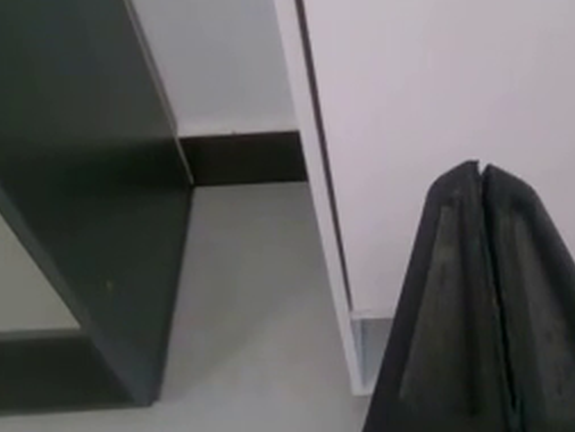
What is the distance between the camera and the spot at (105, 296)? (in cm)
61.4 cm.
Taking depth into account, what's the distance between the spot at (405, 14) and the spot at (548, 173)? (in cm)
14.5 cm.
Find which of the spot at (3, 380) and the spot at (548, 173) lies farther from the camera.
The spot at (3, 380).
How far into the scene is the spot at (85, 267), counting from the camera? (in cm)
58.6 cm.
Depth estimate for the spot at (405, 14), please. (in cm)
34.9 cm.
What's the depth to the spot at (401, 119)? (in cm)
40.1 cm.
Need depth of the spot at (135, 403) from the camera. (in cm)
69.7 cm.
